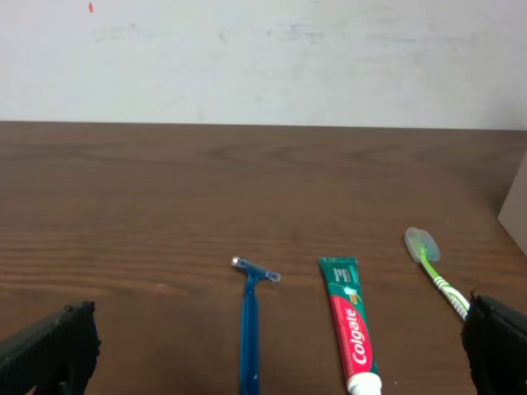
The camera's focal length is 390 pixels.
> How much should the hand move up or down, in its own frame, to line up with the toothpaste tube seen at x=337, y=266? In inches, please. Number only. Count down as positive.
5.7
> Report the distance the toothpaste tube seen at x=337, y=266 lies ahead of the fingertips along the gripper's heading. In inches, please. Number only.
8.0
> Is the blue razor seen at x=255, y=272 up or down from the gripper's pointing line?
down
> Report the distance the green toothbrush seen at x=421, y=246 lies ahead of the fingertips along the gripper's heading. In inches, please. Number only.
9.1
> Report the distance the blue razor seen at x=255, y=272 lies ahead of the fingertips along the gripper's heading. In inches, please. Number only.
7.8
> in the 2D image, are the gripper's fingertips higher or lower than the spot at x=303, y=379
Higher
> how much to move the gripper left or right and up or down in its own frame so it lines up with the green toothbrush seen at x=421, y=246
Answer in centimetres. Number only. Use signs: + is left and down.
-14.3, 14.4
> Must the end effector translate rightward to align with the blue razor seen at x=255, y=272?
No
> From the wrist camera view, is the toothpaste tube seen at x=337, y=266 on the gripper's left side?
No
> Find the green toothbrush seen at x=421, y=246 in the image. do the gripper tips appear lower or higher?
Lower
